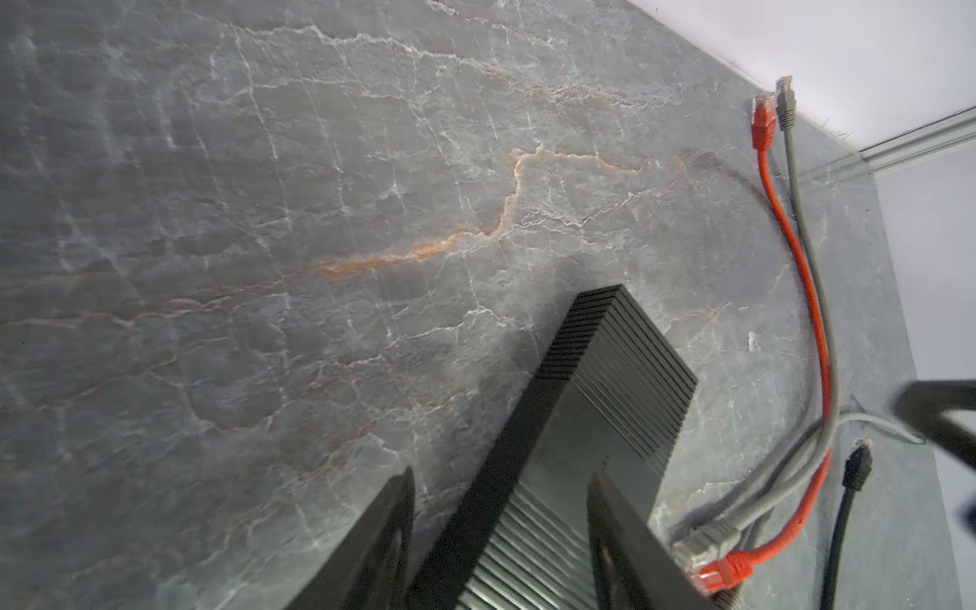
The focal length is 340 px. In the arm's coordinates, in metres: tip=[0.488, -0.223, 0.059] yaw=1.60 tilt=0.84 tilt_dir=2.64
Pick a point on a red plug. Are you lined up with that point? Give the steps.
Red plug: pixel (723, 573)
Going straight down, the gripper lands at: (437, 469)
Error right in the picture ≈ 0.155 m
Error up in the picture ≈ -0.063 m
Picture right, in the arm's axes = (cos(yaw), sin(yaw)) = (cos(1.60), sin(1.60)) = (-0.029, 1.000)
Picture up, in the arm's axes = (-sin(yaw), cos(yaw)) = (-1.000, -0.029)
Move = error right × picture right + error up × picture up = 0.155 × (-0.029, 1.000) + (-0.063) × (-1.000, -0.029) = (0.059, 0.157) m
Goal = tip + move = (0.488, -0.223) + (0.059, 0.157) = (0.547, -0.066) m
Distance to move = √(0.059² + 0.157²) = 0.168 m
Lined up (within 0.02 m)? 0.168 ≥ 0.02, so no
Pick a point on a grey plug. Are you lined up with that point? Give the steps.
Grey plug: pixel (702, 539)
Going straight down, the gripper lands at: (437, 469)
Error right in the picture ≈ 0.148 m
Error up in the picture ≈ -0.047 m
Picture right, in the arm's axes = (cos(yaw), sin(yaw)) = (cos(1.60), sin(1.60)) = (-0.029, 1.000)
Picture up, in the arm's axes = (-sin(yaw), cos(yaw)) = (-1.000, -0.029)
Move = error right × picture right + error up × picture up = 0.148 × (-0.029, 1.000) + (-0.047) × (-1.000, -0.029) = (0.043, 0.149) m
Goal = tip + move = (0.488, -0.223) + (0.043, 0.149) = (0.531, -0.074) m
Distance to move = √(0.043² + 0.149²) = 0.155 m
Lined up (within 0.02 m)? 0.155 ≥ 0.02, so no
